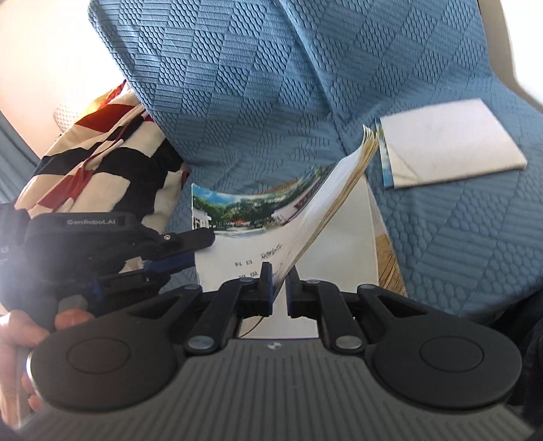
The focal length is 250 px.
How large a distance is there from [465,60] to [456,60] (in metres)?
0.02

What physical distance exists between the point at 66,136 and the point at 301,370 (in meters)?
0.76

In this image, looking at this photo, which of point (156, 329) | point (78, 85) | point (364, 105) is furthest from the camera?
point (78, 85)

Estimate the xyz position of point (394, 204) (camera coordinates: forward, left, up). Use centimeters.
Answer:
(29.3, -14.8, 1.1)

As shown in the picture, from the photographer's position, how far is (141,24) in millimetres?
322

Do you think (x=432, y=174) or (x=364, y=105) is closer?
(x=432, y=174)

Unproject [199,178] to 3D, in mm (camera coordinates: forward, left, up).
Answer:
(502, 158, 72)

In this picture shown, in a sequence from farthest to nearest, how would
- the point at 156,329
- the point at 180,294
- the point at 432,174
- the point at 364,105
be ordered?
the point at 364,105, the point at 432,174, the point at 180,294, the point at 156,329

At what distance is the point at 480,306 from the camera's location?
0.542 ft

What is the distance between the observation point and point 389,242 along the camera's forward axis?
257 mm

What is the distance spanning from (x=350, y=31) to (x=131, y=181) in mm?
476

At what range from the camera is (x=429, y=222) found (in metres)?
0.25

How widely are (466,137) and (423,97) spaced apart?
14.5 centimetres

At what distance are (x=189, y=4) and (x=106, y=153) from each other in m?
0.33

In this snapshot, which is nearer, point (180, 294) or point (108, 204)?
point (180, 294)

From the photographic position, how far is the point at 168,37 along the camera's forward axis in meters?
0.34

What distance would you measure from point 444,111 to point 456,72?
0.10m

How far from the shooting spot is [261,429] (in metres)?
0.03

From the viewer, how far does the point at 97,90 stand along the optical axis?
4.358 feet

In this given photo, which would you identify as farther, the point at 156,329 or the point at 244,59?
the point at 244,59

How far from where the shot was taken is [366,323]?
7.2 cm

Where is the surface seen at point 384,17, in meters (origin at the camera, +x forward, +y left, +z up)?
(0.301, -0.183, 0.329)

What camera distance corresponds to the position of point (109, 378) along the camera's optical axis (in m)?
0.04
